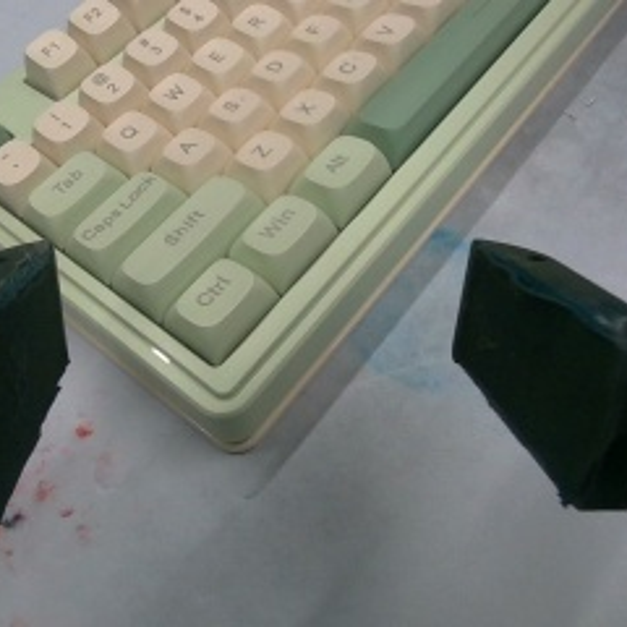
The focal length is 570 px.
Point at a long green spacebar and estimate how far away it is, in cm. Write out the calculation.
Location: (403, 111)
Opposite edges: (424, 47), (468, 88)
Size in pixels = √((468 − 424)² + (88 − 47)²) = 60 px
Real size ≈ 1.7 cm
Depth = focal length × real size / size in pixels = 570 × 1.7 / 60 = 16.1 cm
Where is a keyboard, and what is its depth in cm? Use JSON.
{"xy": [239, 147], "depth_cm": 15.6}
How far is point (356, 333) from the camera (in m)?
0.15
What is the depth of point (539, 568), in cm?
11.4
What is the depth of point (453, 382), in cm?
13.7
